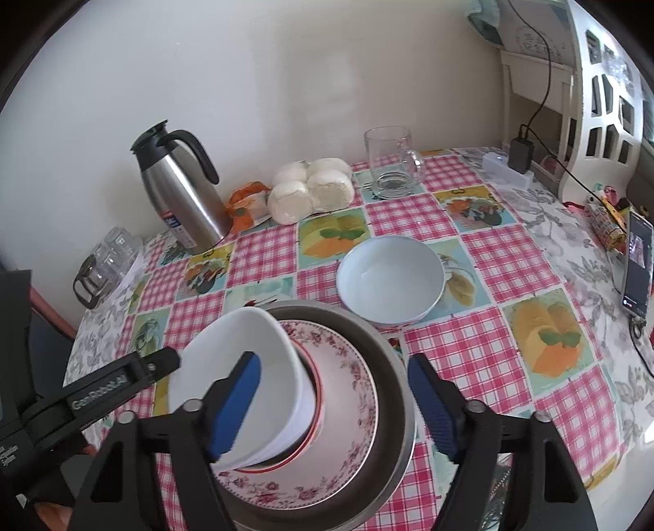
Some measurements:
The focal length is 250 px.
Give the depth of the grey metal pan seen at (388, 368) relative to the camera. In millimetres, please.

190 millimeters

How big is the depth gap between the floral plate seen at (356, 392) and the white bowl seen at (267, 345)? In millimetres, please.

41 millimeters

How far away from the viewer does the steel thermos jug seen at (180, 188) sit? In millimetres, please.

371 millimeters

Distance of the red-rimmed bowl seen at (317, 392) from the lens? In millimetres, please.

158 millimeters

